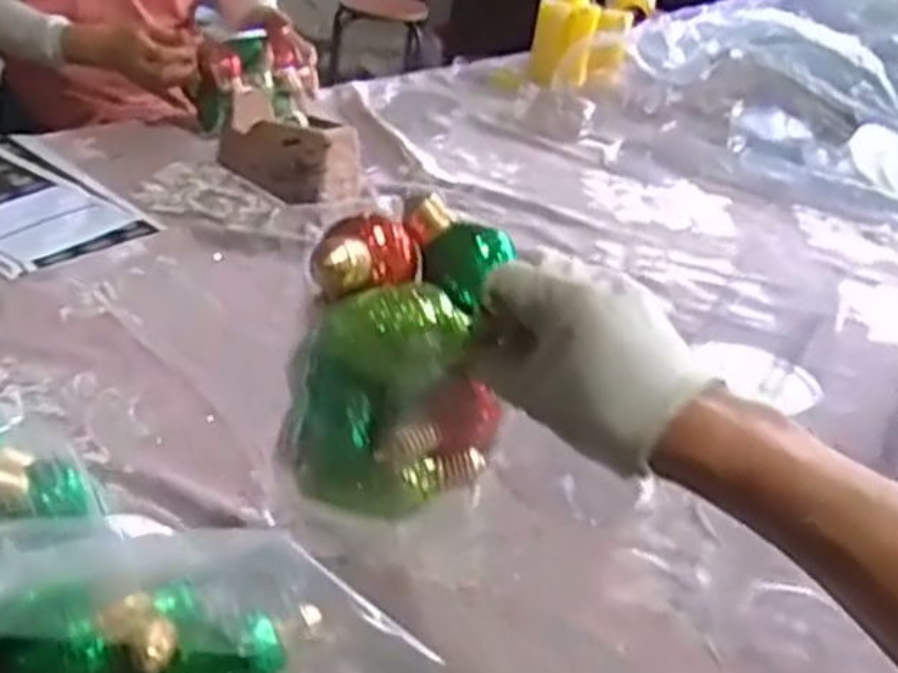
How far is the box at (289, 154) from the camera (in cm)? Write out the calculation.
Endpoints: (221, 129), (360, 181)
Real span ~ 18.5 cm
Apparent span = sqrt((360 - 221)**2 + (181 - 129)**2) = 148 px
Focal length ~ 970 px
Distance from the camera = focal length * real span / apparent span = 970 * 18.5 / 148 = 121.2 cm
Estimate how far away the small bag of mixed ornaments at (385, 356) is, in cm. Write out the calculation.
Endpoints: (424, 193), (383, 519)
Real span ~ 17.4 cm
Apparent span = sqrt((424 - 383)**2 + (519 - 193)**2) = 329 px
Distance from the camera = focal length * real span / apparent span = 970 * 17.4 / 329 = 51.3 cm
